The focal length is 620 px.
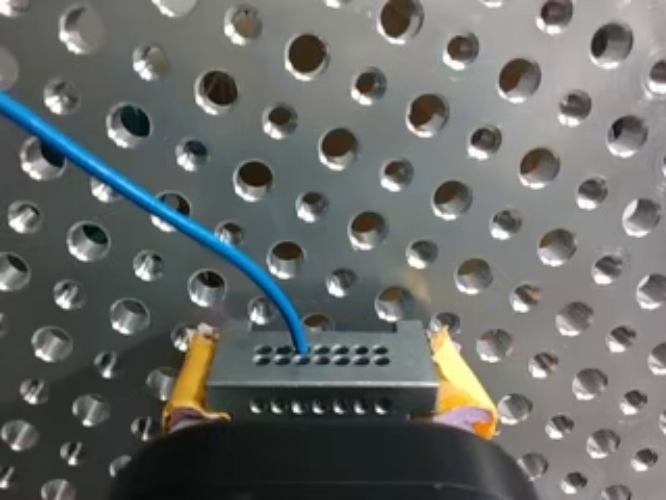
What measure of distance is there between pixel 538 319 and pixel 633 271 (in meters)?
0.025

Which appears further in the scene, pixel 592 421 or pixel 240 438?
pixel 592 421

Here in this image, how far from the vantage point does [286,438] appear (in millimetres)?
82

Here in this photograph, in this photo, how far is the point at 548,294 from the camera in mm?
154

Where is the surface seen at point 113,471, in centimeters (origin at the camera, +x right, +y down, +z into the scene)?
(-5.8, 5.8, 16.2)

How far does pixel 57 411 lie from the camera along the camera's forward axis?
0.154m

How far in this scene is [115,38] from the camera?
0.413ft

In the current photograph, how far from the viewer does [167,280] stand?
5.69 inches

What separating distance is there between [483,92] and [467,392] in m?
0.065

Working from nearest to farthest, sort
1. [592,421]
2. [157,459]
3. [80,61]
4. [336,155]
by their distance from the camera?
[157,459] → [80,61] → [336,155] → [592,421]

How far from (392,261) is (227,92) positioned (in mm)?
54

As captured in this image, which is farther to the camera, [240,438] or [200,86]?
[200,86]

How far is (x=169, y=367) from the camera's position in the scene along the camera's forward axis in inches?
6.04

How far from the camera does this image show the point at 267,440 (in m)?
0.082

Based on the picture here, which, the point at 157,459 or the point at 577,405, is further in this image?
the point at 577,405

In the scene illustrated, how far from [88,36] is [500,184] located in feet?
0.305

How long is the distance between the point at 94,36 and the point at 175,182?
3.3 centimetres

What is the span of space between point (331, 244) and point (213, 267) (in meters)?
0.028

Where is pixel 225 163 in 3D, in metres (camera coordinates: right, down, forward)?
(-0.023, -0.019, 0.137)

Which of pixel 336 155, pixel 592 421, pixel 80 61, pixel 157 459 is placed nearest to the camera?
pixel 157 459

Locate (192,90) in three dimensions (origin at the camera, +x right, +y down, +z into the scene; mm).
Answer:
(-29, -33, 131)

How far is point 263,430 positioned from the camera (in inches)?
3.29

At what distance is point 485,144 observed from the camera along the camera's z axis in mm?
143
